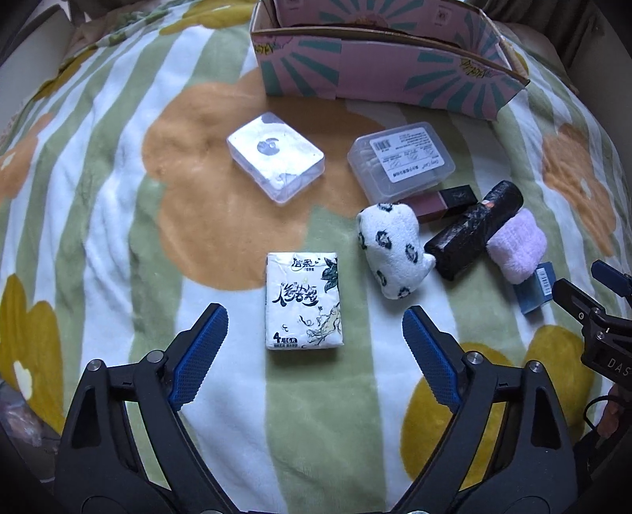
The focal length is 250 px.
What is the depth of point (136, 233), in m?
0.173
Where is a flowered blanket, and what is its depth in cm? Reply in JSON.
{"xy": [119, 190], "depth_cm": 18.6}
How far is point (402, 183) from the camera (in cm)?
18.2
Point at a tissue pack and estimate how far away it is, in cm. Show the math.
Position in the image: (303, 303)
Edge pixels: (304, 252), (304, 350)
Span in pixels = 350 - 252 = 98 px
Real span ≈ 6.1 cm
Distance from the camera = focal length × real span / span in pixels = 250 × 6.1 / 98 = 15.6 cm
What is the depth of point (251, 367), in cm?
14.0
